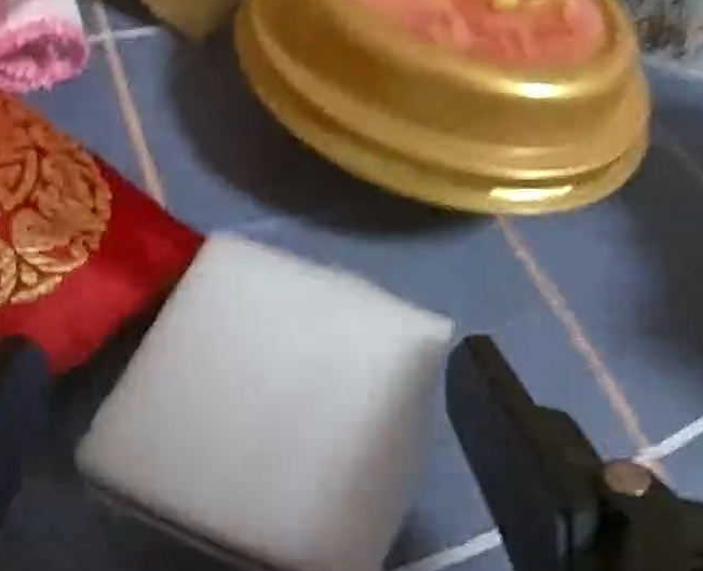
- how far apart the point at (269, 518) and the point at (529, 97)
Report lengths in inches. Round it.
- 4 in.
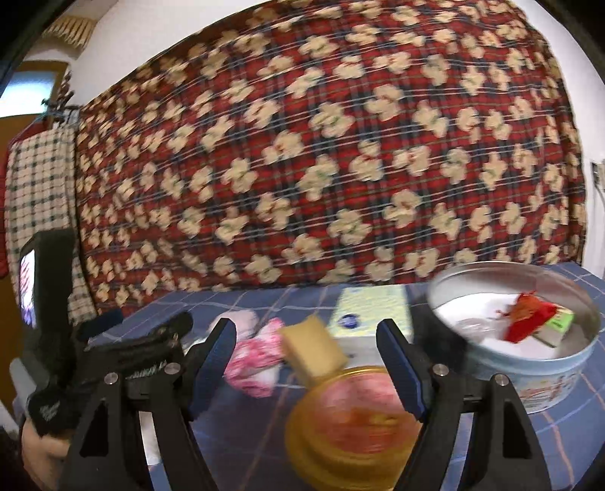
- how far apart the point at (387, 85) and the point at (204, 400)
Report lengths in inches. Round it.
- 20 in.
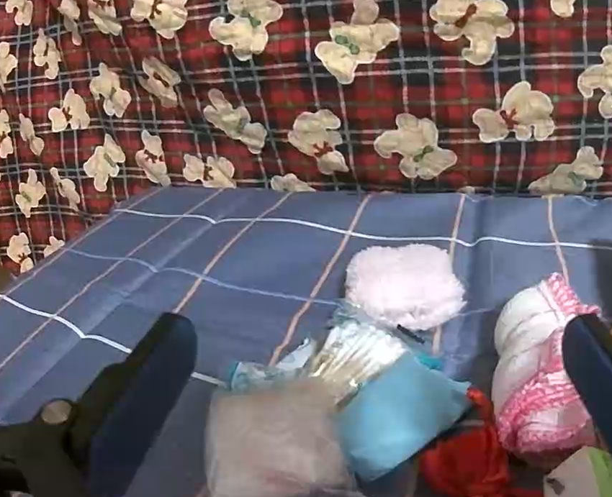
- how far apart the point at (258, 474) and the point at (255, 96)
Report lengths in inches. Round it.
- 14 in.
